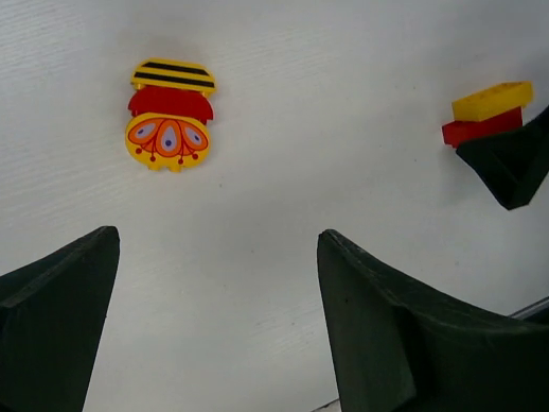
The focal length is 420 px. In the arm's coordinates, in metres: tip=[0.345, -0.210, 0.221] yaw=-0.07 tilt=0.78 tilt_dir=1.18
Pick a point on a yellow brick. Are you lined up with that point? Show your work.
Yellow brick: at (496, 100)
Going straight down, the gripper lands at: (151, 174)
Error right in the picture ≈ 0.307 m
Error up in the picture ≈ 0.066 m
Picture right, in the arm's axes = (cos(yaw), sin(yaw)) = (cos(-0.07), sin(-0.07)) = (0.998, -0.070)
Picture up, in the arm's axes = (-sin(yaw), cos(yaw)) = (0.070, 0.998)
Move = error right · picture right + error up · picture up = 0.307 · (0.998, -0.070) + 0.066 · (0.070, 0.998) = (0.311, 0.044) m
Goal = tip + move = (0.345, -0.210) + (0.311, 0.044) = (0.656, -0.166) m
Length of the move = √(0.311² + 0.044²) = 0.314 m
Lined up (within 0.02 m)? 0.314 ≥ 0.02, so no
